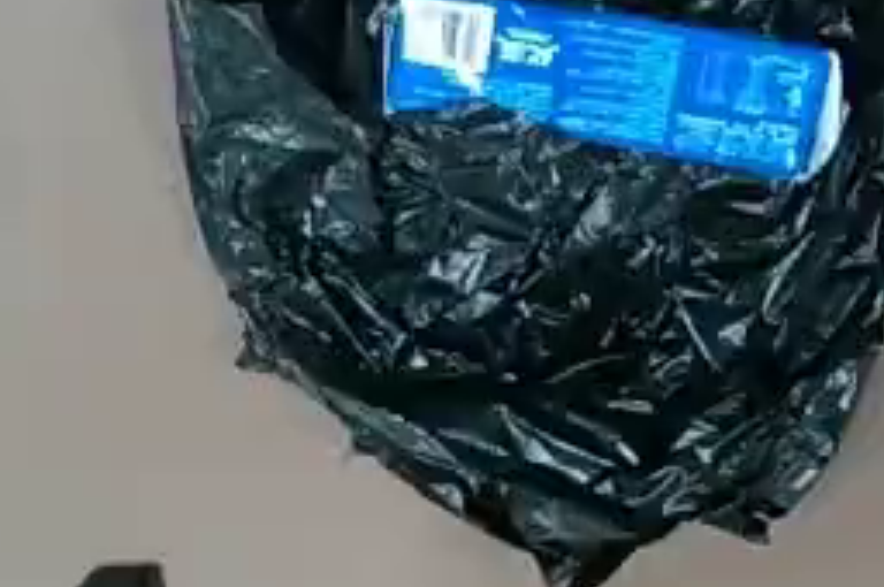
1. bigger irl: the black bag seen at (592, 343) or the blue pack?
the black bag
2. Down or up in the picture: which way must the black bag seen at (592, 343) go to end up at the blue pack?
up
